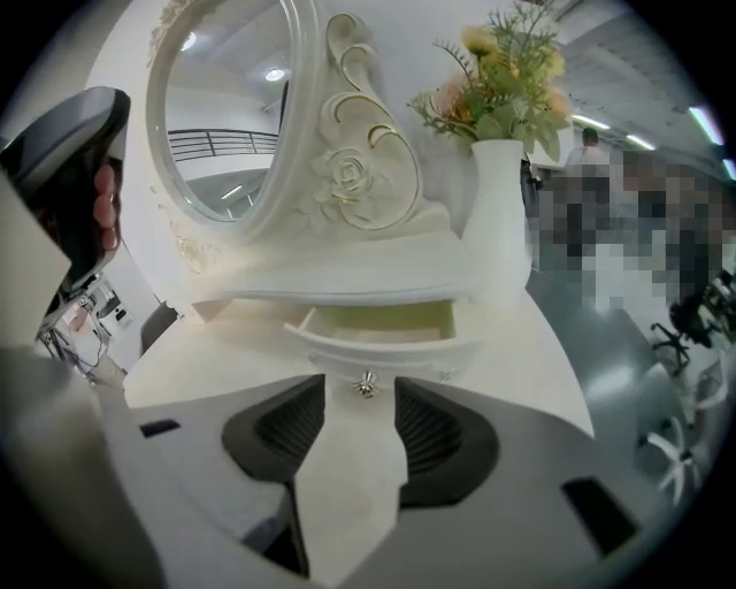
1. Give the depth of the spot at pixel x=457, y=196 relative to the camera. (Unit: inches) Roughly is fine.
About 8 inches
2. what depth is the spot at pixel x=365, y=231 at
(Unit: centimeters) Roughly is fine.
About 24 centimeters
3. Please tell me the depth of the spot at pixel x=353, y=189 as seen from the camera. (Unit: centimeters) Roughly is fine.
About 20 centimeters
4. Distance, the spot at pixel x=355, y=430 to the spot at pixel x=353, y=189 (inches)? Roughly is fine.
About 10 inches
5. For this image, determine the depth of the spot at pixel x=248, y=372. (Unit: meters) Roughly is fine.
About 0.22 meters
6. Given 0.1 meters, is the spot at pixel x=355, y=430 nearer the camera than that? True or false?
False
